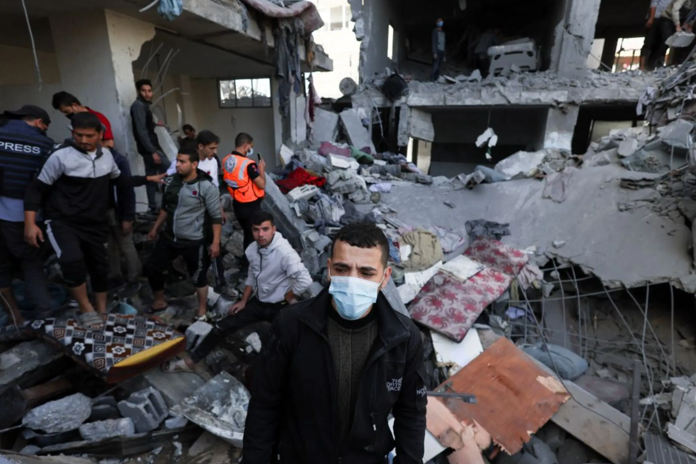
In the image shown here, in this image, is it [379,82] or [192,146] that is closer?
[192,146]

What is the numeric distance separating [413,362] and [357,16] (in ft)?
45.0

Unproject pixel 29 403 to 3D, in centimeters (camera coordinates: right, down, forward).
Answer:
(-225, 121, 263)

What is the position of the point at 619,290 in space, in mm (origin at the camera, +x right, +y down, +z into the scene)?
(4075, 879, 5576)

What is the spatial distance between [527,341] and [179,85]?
9.82m

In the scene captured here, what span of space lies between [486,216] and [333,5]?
101 ft

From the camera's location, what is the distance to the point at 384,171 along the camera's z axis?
8.76 meters

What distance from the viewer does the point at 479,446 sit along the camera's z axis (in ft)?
10.6

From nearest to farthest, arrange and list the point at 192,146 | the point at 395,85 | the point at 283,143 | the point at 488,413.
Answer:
the point at 488,413 → the point at 192,146 → the point at 283,143 → the point at 395,85

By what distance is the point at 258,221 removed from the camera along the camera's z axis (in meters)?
2.97

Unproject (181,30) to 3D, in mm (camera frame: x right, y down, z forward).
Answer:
(-2482, -3012, 5581)

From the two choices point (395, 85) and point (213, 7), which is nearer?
point (213, 7)

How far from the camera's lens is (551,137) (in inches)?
409

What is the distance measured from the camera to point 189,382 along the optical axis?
315 centimetres

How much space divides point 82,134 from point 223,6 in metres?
3.34

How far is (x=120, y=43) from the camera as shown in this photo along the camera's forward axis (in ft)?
14.9

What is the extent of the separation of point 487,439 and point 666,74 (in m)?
10.9

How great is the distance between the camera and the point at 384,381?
4.61ft

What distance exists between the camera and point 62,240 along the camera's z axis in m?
2.97

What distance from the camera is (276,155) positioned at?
369 inches

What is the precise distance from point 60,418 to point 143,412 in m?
0.53

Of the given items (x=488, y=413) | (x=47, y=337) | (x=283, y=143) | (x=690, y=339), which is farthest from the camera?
(x=283, y=143)

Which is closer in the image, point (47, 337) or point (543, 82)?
point (47, 337)
